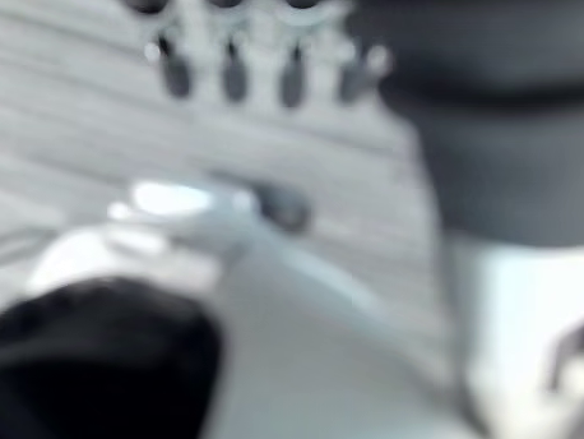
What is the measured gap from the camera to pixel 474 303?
0.147 meters

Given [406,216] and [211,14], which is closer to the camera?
[211,14]

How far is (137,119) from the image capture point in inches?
20.32

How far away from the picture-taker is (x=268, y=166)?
53.6cm

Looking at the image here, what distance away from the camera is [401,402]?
16.4cm

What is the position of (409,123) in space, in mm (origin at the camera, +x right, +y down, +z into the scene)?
(31, -25, 106)

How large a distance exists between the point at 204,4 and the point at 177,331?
11.1cm

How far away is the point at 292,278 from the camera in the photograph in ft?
0.663

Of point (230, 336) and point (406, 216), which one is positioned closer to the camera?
point (230, 336)

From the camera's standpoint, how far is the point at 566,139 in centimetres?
9.4

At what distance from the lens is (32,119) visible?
0.523 metres

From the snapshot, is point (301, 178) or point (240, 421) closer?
point (240, 421)

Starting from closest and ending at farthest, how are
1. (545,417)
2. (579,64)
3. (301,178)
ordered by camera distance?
(579,64) → (545,417) → (301,178)

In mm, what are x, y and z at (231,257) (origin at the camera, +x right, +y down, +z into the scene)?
(-30, 19, 195)

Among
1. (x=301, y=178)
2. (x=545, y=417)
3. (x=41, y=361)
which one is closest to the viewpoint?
(x=41, y=361)

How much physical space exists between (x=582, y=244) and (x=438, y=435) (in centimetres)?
9.3

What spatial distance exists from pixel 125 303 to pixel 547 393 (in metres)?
0.175

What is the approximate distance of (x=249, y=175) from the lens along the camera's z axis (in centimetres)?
54.2

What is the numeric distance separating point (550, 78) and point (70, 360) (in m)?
0.149

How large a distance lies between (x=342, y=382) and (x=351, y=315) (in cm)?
4.5

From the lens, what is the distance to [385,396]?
16.2 centimetres

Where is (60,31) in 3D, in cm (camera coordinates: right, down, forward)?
(-28.3, -22.9, 48.8)

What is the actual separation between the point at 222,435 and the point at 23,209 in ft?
1.873
